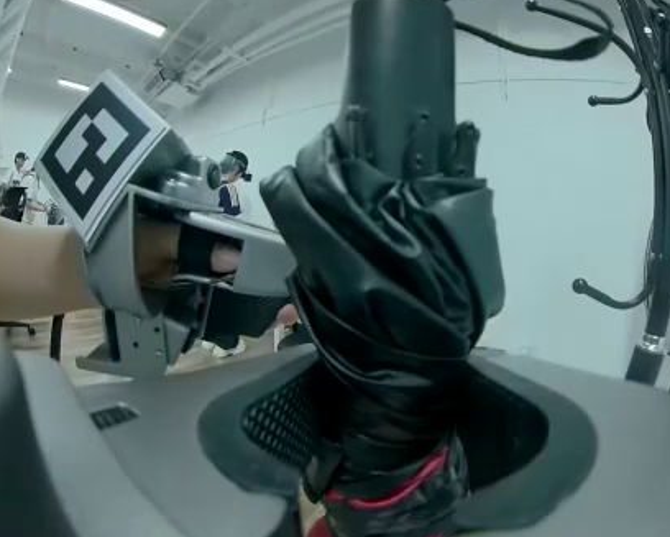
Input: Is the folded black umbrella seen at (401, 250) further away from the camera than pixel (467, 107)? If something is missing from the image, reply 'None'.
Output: no
